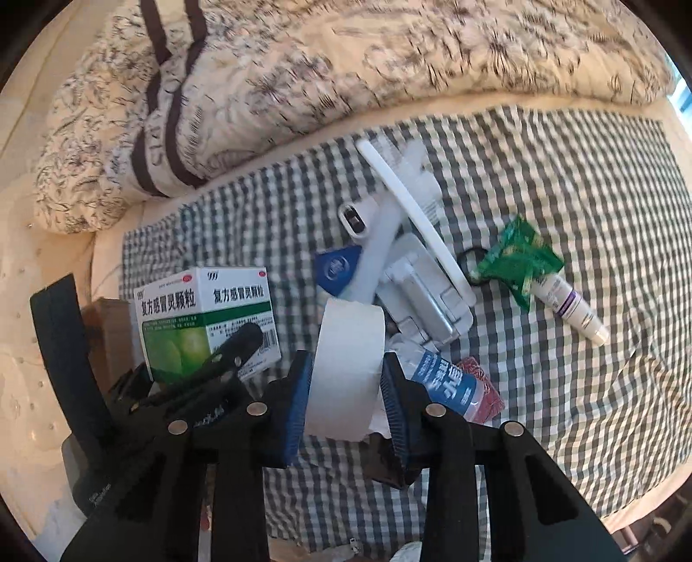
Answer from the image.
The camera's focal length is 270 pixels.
Input: Estimate how far from the lens the crinkled green foil packet @ (517,255) is. (Unit: inches)
Output: 8.0 in
Input: How much farther from the camera is the white plastic stand @ (415,242) than the white tape roll @ (346,368)? (Unit: inches)
Output: 4.8 in
Input: Tell me the distance from the viewpoint to the soft checked cloth @ (541,208). (Unit: inches)
Output: 8.1 in
Input: Depth to the labelled bottle @ (446,381), please. (Unit: inches)
Output: 7.0 in
Input: The slim white tube @ (571,307): more than 16 in from the lens or not? True or false?
Output: false
Input: How far from the surface at (302,333) is the labelled bottle @ (446,381)? (Unit: inches)
Output: 6.5 in
Input: Tell me the distance from the camera to the surface at (174,219). (Unit: inches)
Output: 14.8 in
